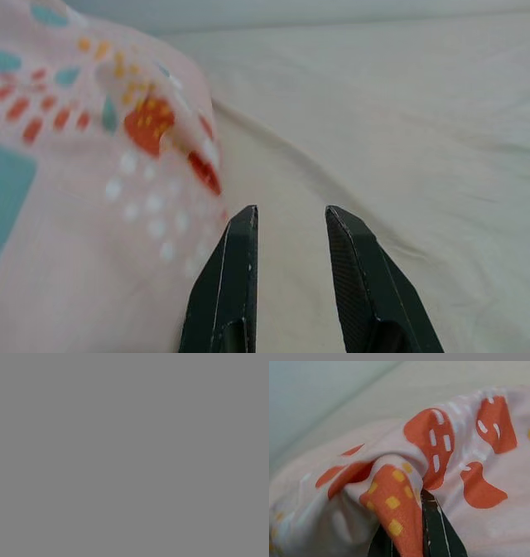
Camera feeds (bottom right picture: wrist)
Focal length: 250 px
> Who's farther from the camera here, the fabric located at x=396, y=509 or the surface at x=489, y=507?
surface at x=489, y=507
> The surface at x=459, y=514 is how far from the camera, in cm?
11.9
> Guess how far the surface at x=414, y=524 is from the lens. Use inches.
2.9
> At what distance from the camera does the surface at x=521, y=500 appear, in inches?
4.7
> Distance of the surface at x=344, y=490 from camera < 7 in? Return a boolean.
true
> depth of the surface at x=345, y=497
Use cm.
9.5
